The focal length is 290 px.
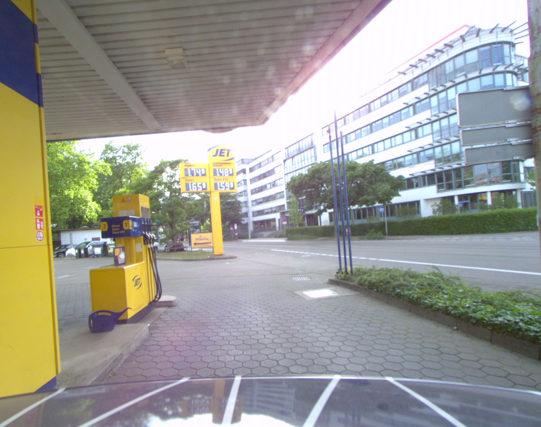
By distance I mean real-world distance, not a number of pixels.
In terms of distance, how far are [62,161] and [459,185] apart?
49.2 meters

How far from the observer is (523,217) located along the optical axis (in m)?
25.9

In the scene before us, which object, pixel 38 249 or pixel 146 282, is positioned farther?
pixel 146 282

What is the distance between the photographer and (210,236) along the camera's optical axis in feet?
76.3

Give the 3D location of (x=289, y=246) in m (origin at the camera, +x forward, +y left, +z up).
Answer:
(29.51, -1.69, -3.33)

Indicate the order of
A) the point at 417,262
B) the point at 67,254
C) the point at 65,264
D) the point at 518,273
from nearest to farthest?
the point at 518,273 < the point at 417,262 < the point at 65,264 < the point at 67,254

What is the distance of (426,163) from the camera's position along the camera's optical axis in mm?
39224

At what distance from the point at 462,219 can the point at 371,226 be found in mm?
10023

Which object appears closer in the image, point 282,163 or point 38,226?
point 38,226

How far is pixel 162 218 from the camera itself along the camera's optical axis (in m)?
22.9

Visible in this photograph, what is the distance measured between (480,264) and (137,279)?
1237cm

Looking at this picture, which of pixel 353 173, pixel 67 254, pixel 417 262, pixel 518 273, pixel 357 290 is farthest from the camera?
pixel 353 173

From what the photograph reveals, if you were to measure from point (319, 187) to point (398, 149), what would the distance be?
13.3 metres

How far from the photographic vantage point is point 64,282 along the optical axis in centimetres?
1201

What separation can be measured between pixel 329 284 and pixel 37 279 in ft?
24.0

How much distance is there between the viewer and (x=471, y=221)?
89.1ft

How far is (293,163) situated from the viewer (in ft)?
205

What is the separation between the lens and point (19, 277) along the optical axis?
2.18 meters

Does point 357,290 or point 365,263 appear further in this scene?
point 365,263

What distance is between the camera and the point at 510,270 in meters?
10.5

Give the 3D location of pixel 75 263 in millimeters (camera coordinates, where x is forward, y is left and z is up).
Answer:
(21191, 15290, -3873)

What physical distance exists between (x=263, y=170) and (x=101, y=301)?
241ft

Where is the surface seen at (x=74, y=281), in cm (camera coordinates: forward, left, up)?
(1226, 890, -307)
